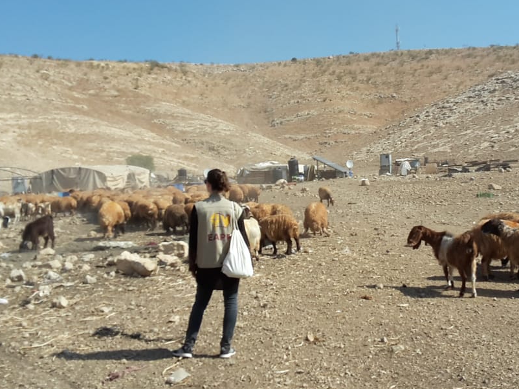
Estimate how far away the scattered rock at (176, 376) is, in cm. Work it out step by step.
Edges: (166, 383), (185, 369)
Actual size ≈ 22.5 cm
Size in pixels = √((185 − 166)² + (383 − 369)²) = 24 px
Focal length ≈ 530 px
Depth = focal length × actual size ÷ size in pixels = 530 × 22.5 ÷ 24 = 496.9 cm
